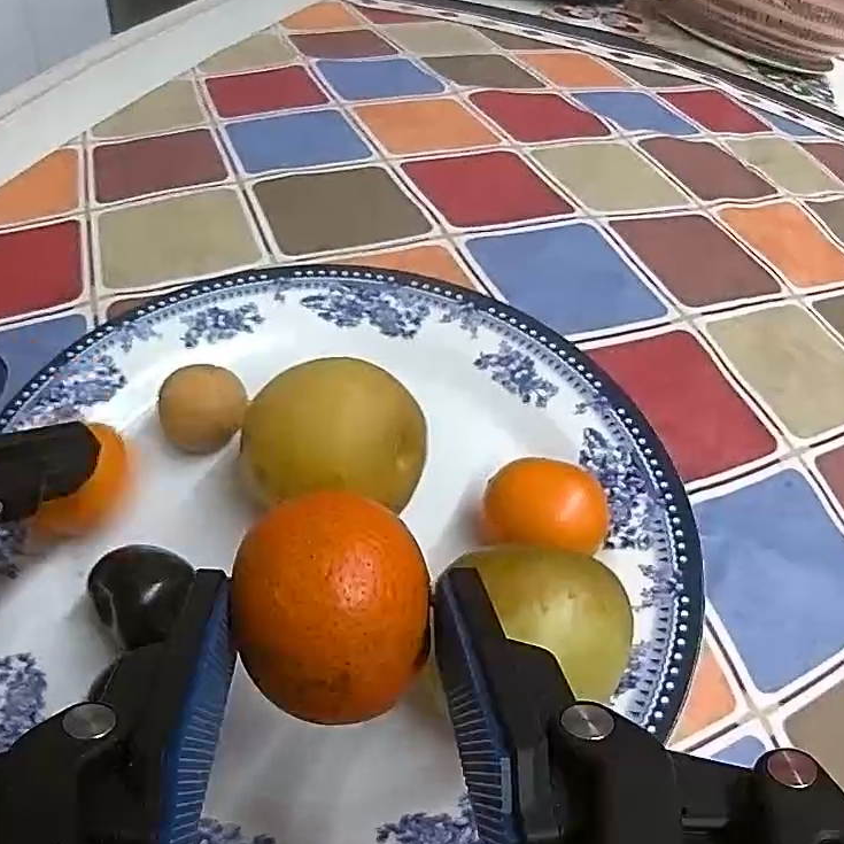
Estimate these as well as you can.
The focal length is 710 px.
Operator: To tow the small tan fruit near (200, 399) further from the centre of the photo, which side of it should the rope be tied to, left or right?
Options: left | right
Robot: left
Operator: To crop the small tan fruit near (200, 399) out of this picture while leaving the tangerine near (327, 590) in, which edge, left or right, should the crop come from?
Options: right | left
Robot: left
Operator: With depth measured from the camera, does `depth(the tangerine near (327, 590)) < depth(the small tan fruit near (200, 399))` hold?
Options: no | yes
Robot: yes
